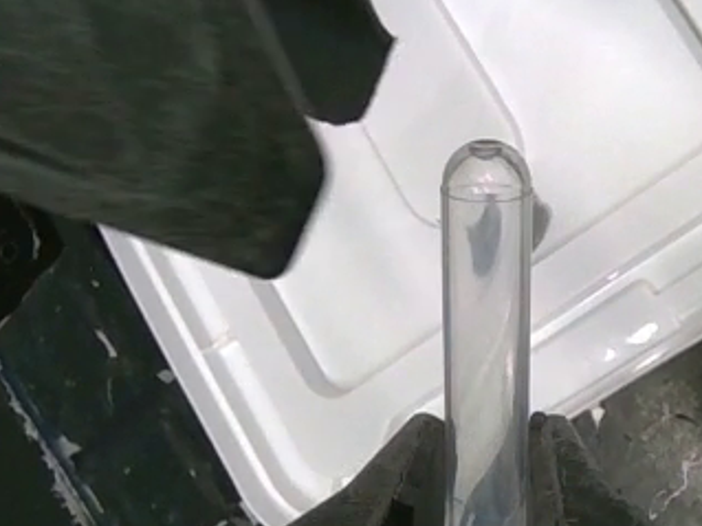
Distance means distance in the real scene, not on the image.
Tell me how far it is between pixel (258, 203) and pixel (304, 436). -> About 0.220 m, straight-line.
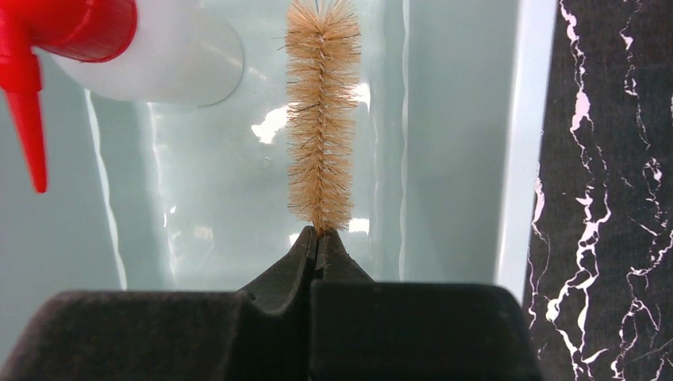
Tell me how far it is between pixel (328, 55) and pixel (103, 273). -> About 0.180 m, straight-line.
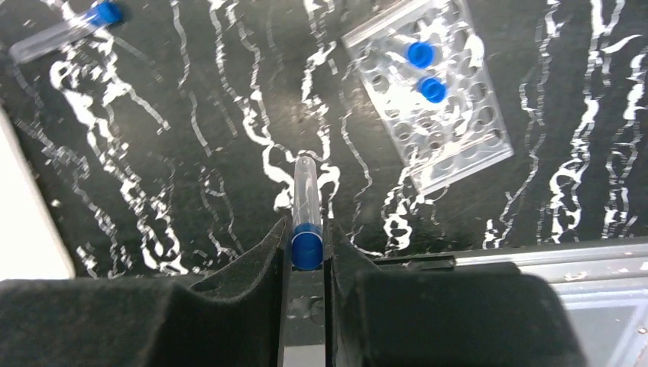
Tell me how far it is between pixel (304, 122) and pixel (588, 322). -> About 0.413 m, straight-line.
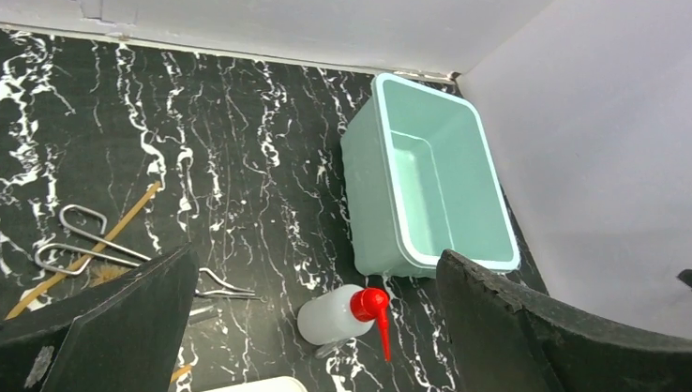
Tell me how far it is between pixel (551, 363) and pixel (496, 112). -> About 0.945 m, straight-line.
